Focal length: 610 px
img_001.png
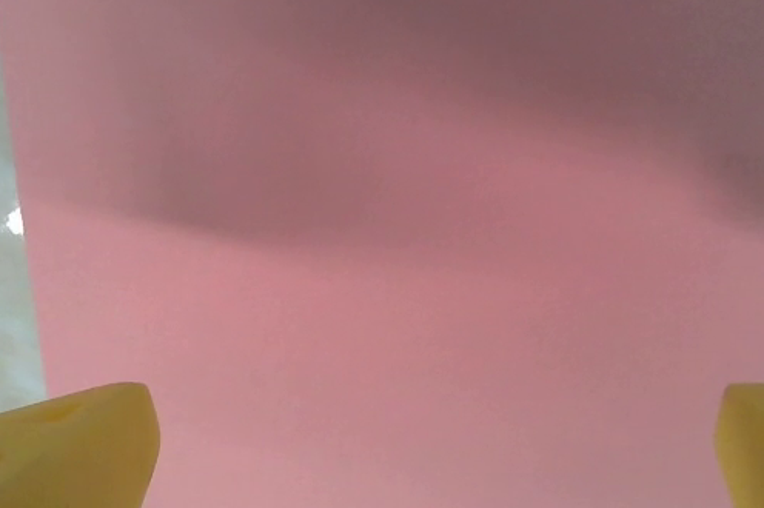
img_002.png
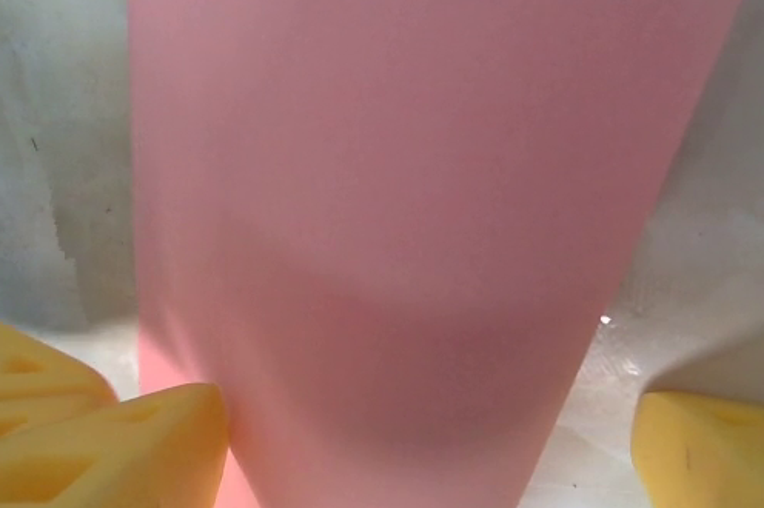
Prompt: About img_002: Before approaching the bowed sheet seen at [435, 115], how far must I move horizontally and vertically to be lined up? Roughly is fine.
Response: 0 cm left, 5 cm up

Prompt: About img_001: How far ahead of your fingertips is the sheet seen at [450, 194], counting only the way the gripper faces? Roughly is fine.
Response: 3 cm

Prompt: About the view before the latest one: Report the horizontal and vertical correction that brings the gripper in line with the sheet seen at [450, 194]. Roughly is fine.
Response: 0 cm right, 2 cm up

